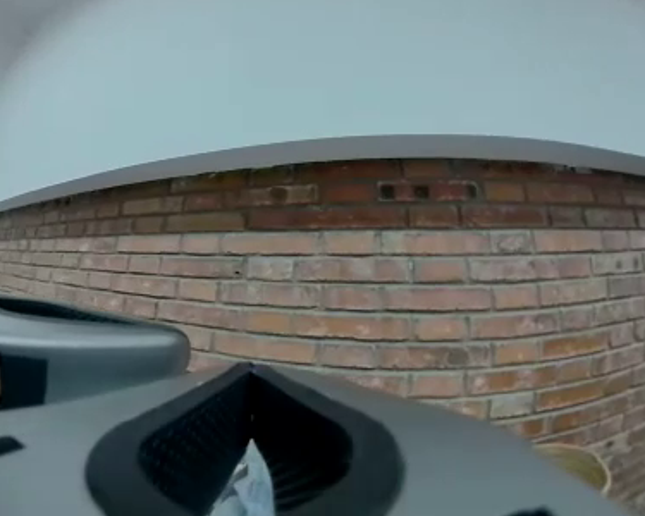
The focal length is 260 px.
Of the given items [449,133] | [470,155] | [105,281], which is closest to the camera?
[449,133]

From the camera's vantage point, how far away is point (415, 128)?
43.2cm

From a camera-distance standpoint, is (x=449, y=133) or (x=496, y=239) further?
(x=496, y=239)

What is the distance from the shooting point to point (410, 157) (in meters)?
0.515

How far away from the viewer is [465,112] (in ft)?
1.407

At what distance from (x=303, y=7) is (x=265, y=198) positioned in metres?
0.499

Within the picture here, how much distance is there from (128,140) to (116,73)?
0.306 metres

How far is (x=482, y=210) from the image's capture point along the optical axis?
540 mm

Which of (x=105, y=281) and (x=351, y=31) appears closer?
(x=351, y=31)

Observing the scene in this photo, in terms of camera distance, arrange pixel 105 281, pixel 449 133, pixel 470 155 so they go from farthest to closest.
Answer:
pixel 105 281, pixel 470 155, pixel 449 133

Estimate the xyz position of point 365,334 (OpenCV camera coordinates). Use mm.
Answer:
(88, 153, 524)

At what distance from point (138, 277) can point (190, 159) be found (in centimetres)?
35.6

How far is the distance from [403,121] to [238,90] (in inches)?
13.33

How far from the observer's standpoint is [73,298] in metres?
0.586

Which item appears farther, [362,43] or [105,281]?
[105,281]

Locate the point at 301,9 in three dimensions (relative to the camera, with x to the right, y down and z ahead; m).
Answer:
(-0.017, -0.607, 0.486)

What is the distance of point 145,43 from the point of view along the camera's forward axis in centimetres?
51.1

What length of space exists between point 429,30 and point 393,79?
191 millimetres

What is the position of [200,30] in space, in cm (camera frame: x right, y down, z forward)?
(-29.6, -61.8, 49.9)

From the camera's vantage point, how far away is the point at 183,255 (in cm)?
57.7

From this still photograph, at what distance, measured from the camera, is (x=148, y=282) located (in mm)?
573

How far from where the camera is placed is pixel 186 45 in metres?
0.495

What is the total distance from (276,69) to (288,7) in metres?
0.230
